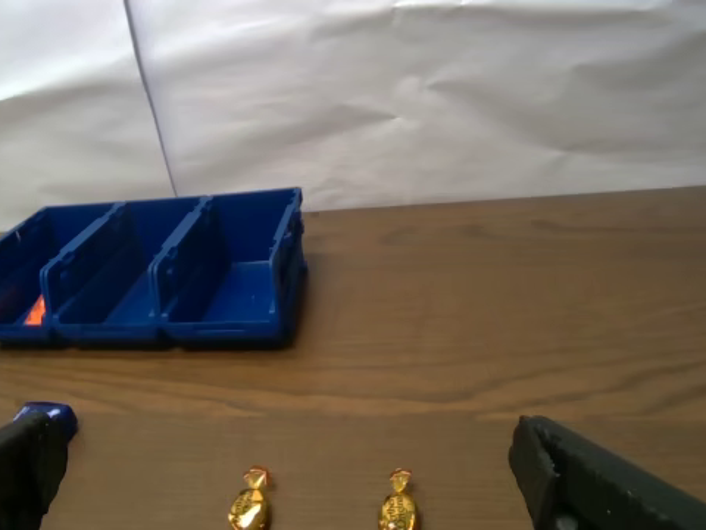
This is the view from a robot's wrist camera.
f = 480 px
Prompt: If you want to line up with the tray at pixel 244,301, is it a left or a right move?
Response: Left.

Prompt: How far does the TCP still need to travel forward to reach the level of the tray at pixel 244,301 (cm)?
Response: 31.5 cm.

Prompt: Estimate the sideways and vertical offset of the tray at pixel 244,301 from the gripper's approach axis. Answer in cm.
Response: 5.2 cm to the left and 17.0 cm down.

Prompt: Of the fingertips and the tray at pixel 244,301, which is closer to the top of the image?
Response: The tray at pixel 244,301.

